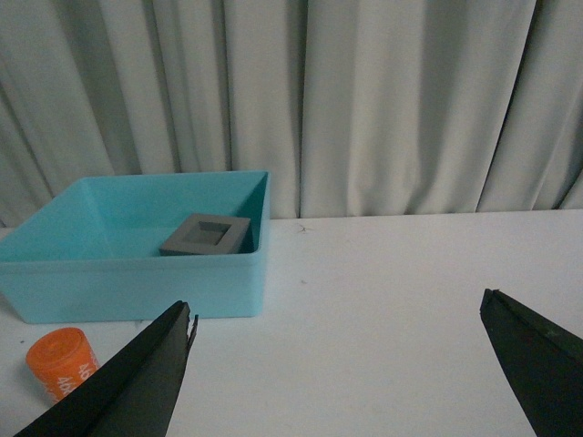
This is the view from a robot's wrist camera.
1. Suppose two grippers wait at opposite side edges of the image. Which one, right or left, has the shorter reach to the gray cube seen at (203, 234)?
left
2. If you cut the photo in half but wanted to keep the gray cube seen at (203, 234), which half would you throw away, left or right?
right
3. With pixel rows counted downward from the top edge, which has the larger row number, the gray cube seen at (203, 234) or the orange cylinder seen at (61, 360)?
the orange cylinder
4. If a ripple spread out evenly in all directions from the camera, which object would it pass second, the gray cube seen at (203, 234) or the orange cylinder seen at (61, 360)?
the gray cube
